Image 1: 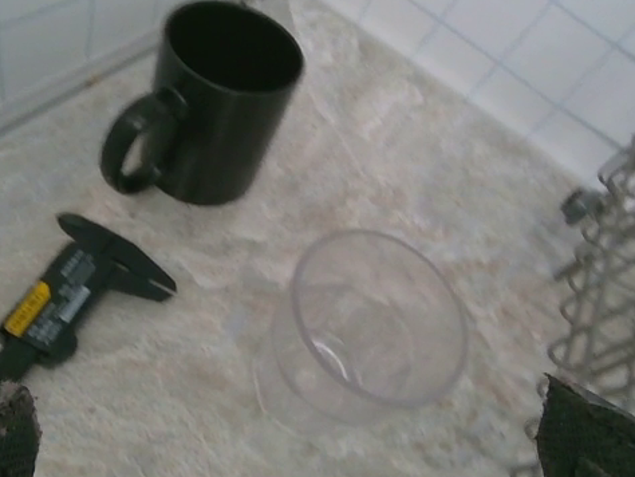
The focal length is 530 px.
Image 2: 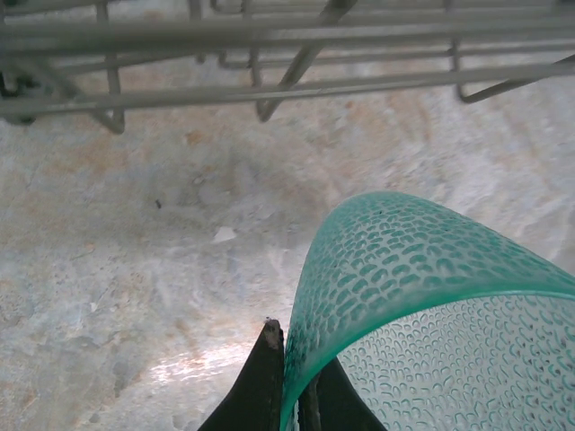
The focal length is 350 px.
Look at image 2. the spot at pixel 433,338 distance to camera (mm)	130
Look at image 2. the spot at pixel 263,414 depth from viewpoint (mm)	54
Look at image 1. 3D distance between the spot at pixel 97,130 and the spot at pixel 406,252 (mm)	219
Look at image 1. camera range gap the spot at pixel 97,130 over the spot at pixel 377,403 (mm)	133
